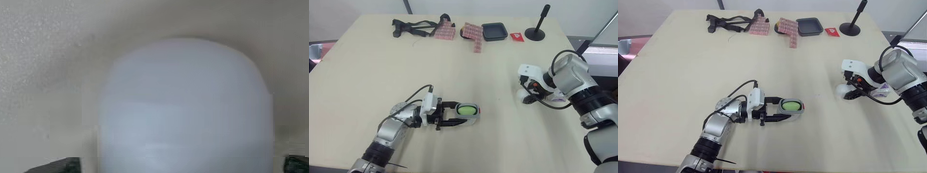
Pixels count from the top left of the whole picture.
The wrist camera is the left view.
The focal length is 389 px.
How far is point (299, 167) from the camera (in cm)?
8.9
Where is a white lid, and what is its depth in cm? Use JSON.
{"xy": [183, 130], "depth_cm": 8.0}
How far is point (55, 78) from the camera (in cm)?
10.8
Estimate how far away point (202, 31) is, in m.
0.102
